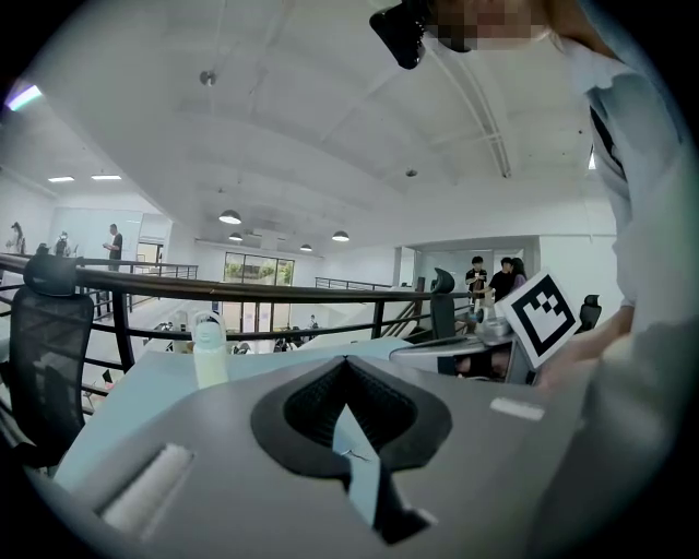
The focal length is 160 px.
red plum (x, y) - no red plum in view
